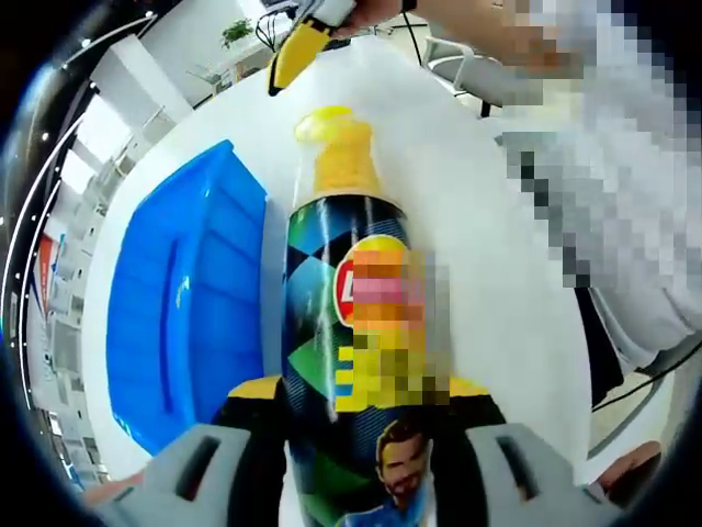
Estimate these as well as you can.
**From this vantage point, how far off is point (297, 78)?
Options: 0.317 m | 0.224 m | 0.158 m | 0.449 m**
0.317 m

**is point (195, 232) behind point (357, 278) depth-wise
Options: Yes | No**
Yes

**From point (336, 204), how far is point (380, 98)?
Options: 0.227 m | 0.150 m**
0.227 m

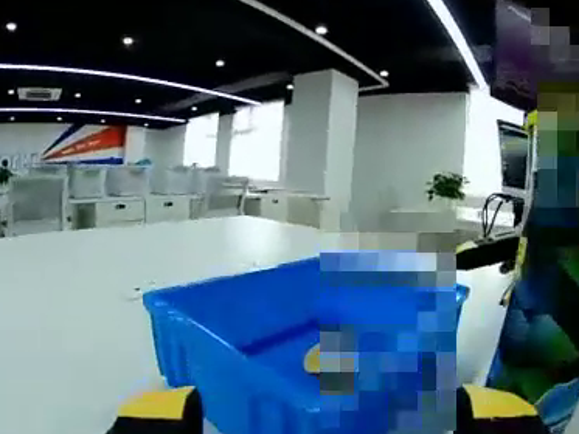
**From this vantage point, how far off is point (503, 158)?
Options: 2.617 m | 1.469 m | 0.824 m**
0.824 m

**is point (115, 321) behind point (390, 120) depth-wise
Options: No | Yes**
No

**From point (503, 158), how far is point (95, 320)?
Options: 2.500 m | 1.618 m | 1.047 m**
1.047 m

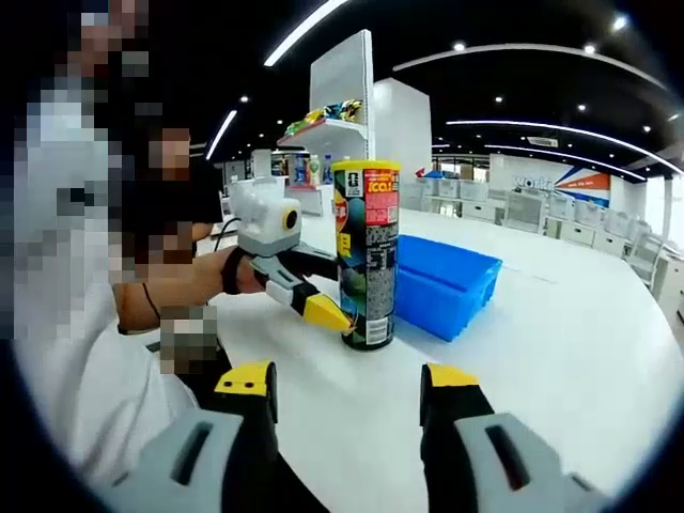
**From this vantage point, how far off is point (528, 224)?
Options: 1.744 m | 2.443 m**
1.744 m

**is point (413, 348) behind point (490, 284) depth-wise
Options: No | Yes**
No

**From point (490, 284), how far is point (403, 307)?
Options: 0.472 m | 0.144 m | 0.260 m | 0.855 m**
0.144 m

